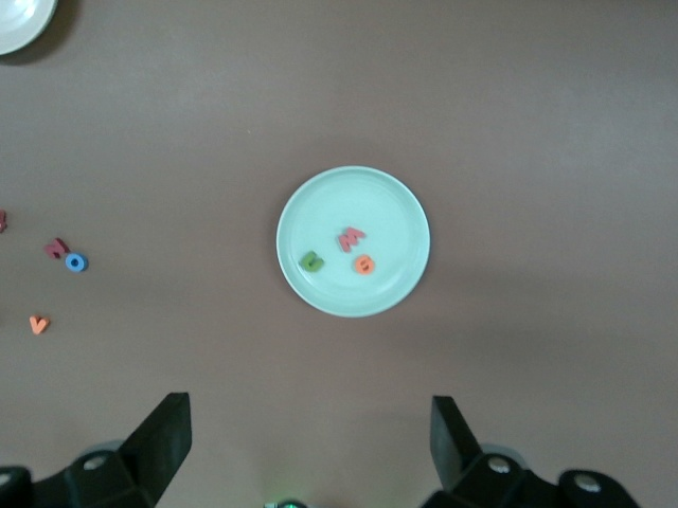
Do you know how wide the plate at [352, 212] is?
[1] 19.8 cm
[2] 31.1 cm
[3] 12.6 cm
1
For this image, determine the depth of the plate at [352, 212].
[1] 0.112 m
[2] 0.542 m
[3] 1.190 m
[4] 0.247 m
2
